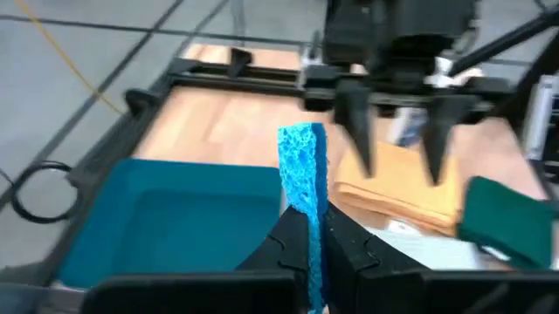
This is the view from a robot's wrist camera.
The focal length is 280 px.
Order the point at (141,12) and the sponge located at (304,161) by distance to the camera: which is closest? That's the sponge located at (304,161).
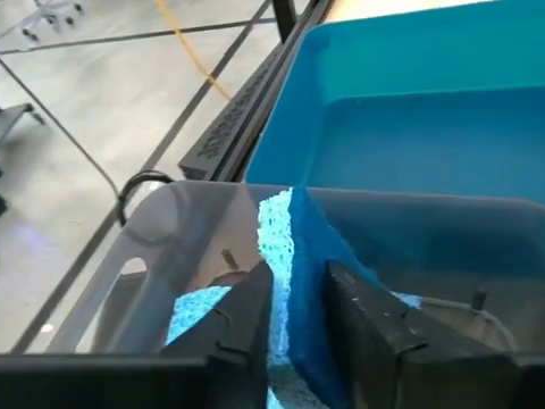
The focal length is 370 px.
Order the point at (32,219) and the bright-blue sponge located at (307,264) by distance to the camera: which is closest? That's the bright-blue sponge located at (307,264).
